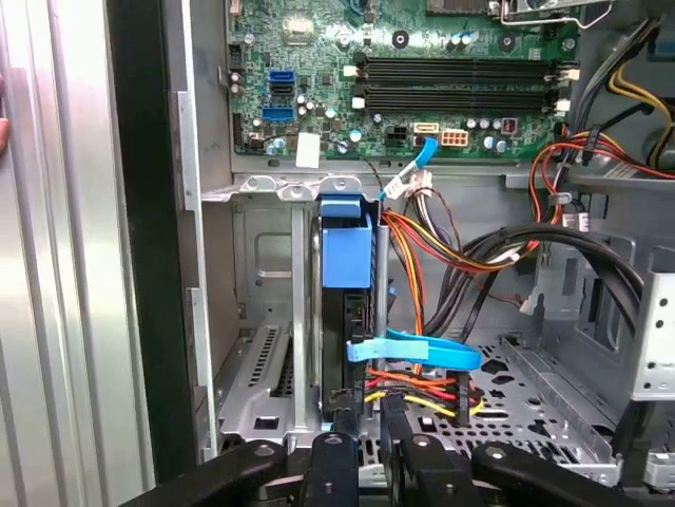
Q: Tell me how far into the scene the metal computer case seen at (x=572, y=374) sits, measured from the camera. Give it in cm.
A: 30.1 cm
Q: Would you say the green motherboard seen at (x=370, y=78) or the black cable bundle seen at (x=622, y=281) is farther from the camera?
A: the green motherboard
